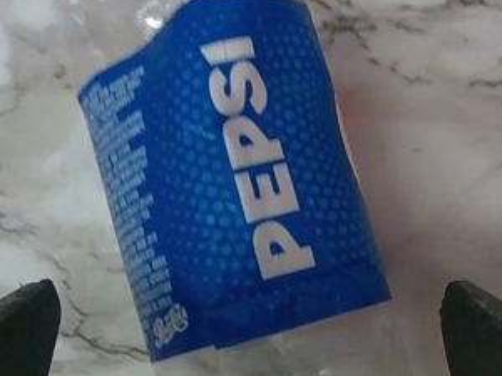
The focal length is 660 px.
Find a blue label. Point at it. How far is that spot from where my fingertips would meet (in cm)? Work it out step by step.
Where the fingertips would meet: pixel (247, 298), depth ≈ 14.9 cm
Blue label: pixel (240, 216), depth ≈ 14.2 cm
Ahead = object depth - fingertip depth = 14.2 - 14.9 = -0.7 cm
Right of the fingertips ≈ -0.1 cm
Down from the fingertips ≈ -1.9 cm
Straight-line distance = √(ahead² + right² + down²) = √((-0.7)² + (-0.1)² + (-1.9)²) = 2.0 cm
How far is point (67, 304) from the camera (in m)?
0.206
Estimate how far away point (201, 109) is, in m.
0.145
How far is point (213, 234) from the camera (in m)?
0.144
